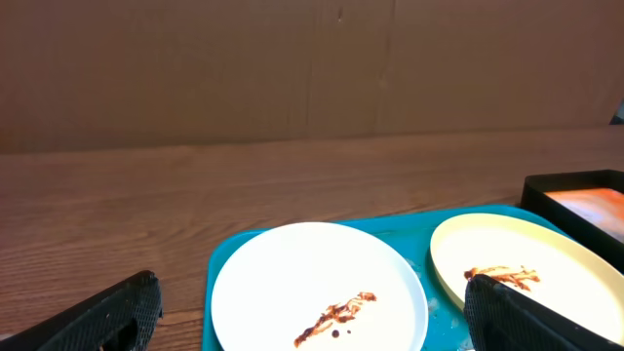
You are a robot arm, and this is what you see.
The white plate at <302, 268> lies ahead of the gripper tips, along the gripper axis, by 0.179 meters.
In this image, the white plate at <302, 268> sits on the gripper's left.
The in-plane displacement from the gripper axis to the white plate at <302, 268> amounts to 0.011 meters to the left and 0.156 meters down.
